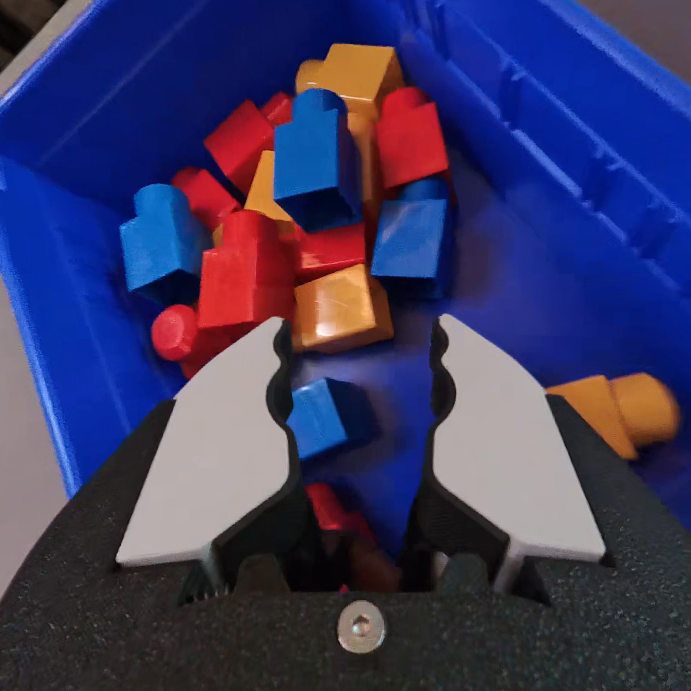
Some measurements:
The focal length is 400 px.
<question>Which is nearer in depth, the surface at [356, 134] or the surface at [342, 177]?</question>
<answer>The surface at [342, 177]</answer>
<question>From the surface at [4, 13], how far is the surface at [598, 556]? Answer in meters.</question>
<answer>2.107m</answer>
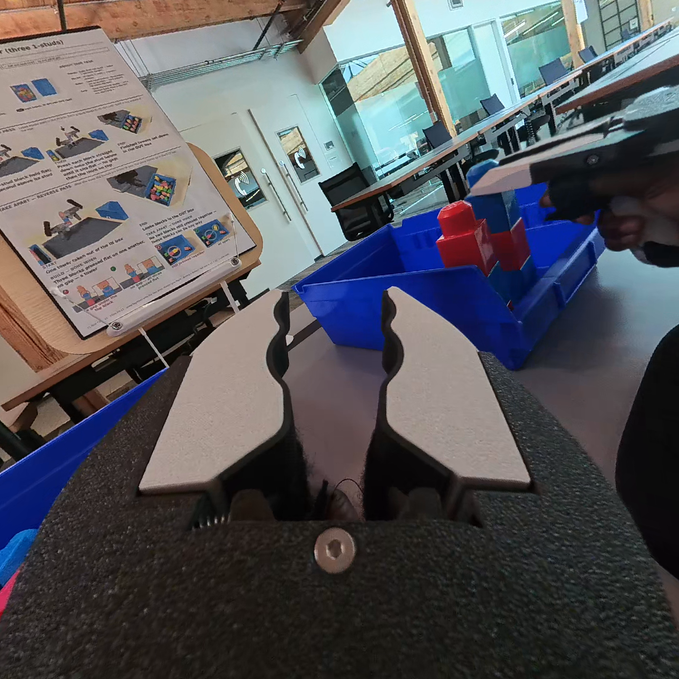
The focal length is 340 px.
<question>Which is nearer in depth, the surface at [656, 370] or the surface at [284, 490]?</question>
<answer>The surface at [656, 370]</answer>
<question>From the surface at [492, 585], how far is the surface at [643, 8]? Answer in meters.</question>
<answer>7.930m</answer>
